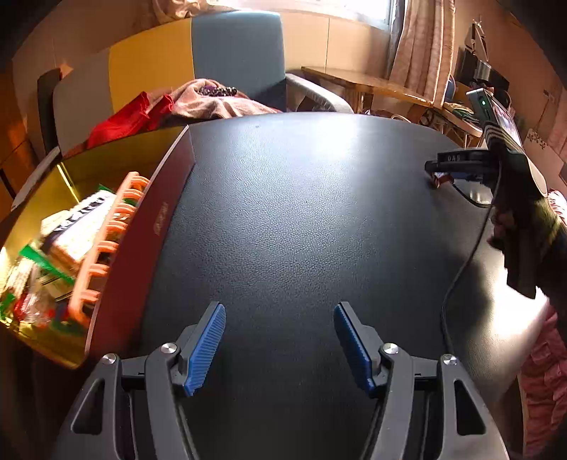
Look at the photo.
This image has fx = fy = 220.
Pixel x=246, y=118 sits 363 millimetres from the camera.
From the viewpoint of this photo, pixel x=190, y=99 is 457 millimetres away.
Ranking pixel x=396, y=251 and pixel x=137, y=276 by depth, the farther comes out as pixel x=396, y=251.
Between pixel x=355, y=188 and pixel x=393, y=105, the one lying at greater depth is pixel x=393, y=105.
